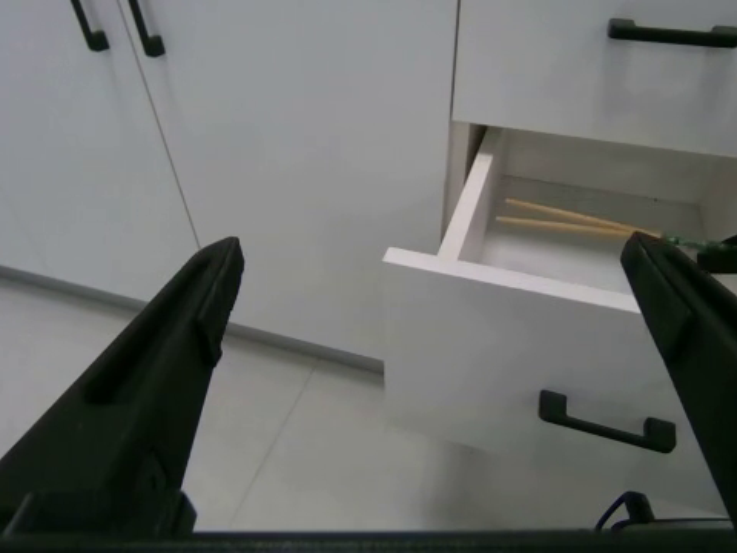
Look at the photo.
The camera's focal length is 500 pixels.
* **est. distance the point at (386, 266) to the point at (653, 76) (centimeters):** 31
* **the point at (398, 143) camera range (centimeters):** 57
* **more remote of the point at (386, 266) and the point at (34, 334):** point at (34, 334)
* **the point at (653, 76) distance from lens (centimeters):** 44
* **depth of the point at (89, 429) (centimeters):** 8
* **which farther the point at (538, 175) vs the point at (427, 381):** point at (538, 175)
